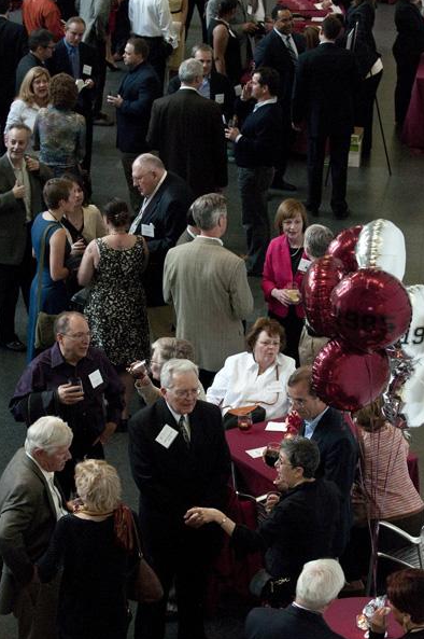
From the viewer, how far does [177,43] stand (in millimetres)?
20751

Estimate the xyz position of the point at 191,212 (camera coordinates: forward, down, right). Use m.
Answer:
(12.34, -0.60, -0.12)

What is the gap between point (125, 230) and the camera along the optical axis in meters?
12.2

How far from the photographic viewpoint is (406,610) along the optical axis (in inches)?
314

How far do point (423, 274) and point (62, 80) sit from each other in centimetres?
372

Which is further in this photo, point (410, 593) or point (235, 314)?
point (235, 314)

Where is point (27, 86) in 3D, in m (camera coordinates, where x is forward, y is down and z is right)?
(15.37, -1.63, -1.30)

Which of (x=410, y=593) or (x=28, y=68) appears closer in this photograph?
(x=410, y=593)

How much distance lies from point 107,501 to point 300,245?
4934 millimetres

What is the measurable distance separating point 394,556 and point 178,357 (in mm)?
1396

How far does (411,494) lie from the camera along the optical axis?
34.1 ft

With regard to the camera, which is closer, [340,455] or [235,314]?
[340,455]

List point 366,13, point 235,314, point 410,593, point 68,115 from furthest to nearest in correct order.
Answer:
point 366,13 > point 68,115 > point 235,314 > point 410,593

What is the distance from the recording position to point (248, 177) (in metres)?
16.2

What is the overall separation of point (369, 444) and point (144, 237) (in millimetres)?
3537

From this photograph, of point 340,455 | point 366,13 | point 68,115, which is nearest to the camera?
point 340,455

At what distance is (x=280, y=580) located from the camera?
30.2ft

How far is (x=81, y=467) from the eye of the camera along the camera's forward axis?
336 inches

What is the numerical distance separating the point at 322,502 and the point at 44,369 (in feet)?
6.89

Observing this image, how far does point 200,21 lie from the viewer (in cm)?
2877

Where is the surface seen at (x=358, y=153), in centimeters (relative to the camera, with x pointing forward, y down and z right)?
(2122, -161, 143)

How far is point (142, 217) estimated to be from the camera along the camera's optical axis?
44.2 ft

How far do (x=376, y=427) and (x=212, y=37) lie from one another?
10269 mm
